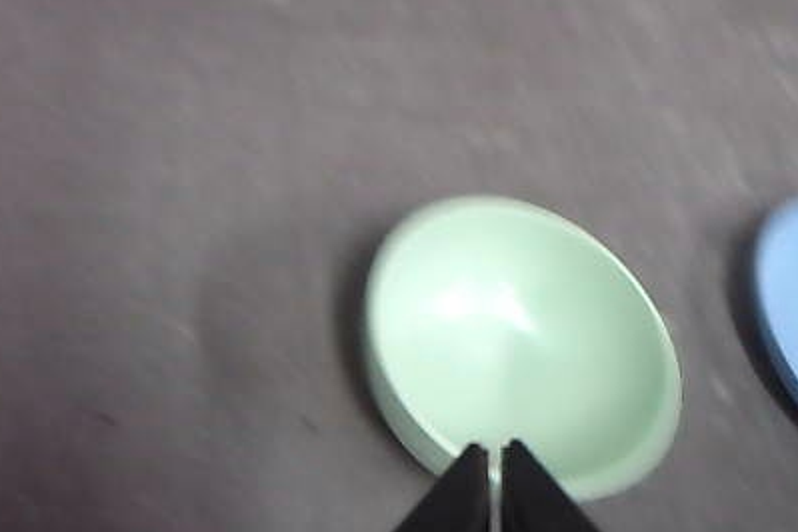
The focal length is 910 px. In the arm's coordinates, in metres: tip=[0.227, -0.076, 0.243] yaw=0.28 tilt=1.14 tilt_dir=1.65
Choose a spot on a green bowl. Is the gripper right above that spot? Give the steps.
Green bowl: pixel (523, 343)
Spot straight below the gripper: below the image
Offset right in the image ≈ 0.096 m
Offset up in the image ≈ 0.190 m
Image right, in the arm's axes = (cos(yaw), sin(yaw)) = (cos(0.28), sin(0.28)) = (0.961, 0.276)
Image up, in the arm's axes = (-sin(yaw), cos(yaw)) = (-0.276, 0.961)
Move = offset right × image right + offset up × image up = 0.096 × (0.961, 0.276) + 0.190 × (-0.276, 0.961) = (0.040, 0.209) m
Goal = tip + move = (0.227, -0.076) + (0.040, 0.209) = (0.267, 0.133) m
Distance to move = √(0.040² + 0.209²) = 0.213 m
Lined up (within 0.02 m)? 0.213 ≥ 0.02, so no
